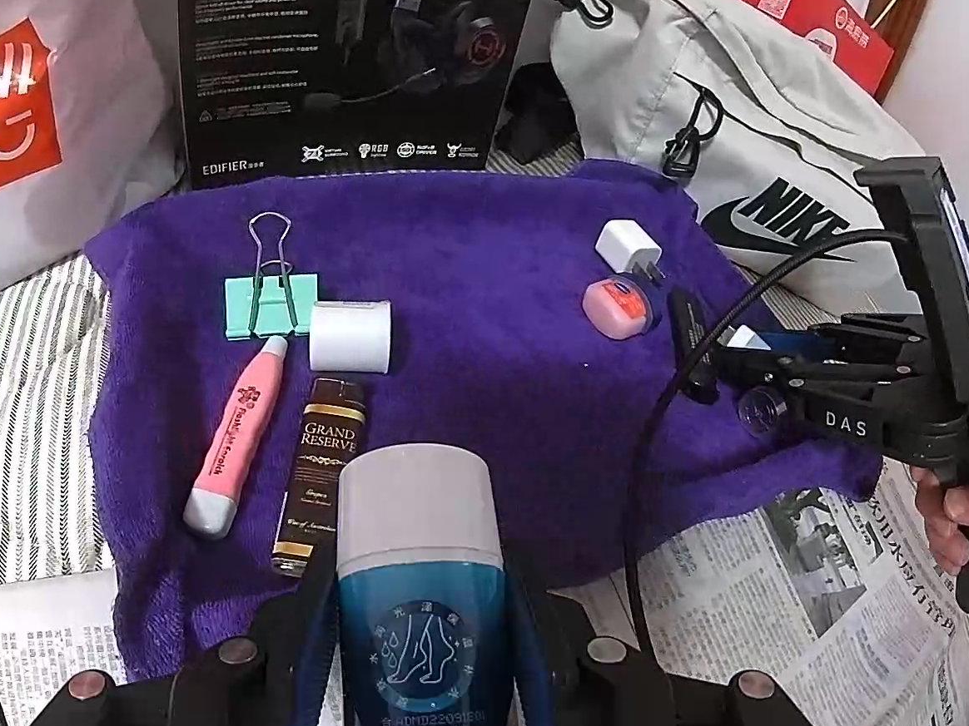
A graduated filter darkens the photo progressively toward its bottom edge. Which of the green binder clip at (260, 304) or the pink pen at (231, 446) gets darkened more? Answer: the pink pen
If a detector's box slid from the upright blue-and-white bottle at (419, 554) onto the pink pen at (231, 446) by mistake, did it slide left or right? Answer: left
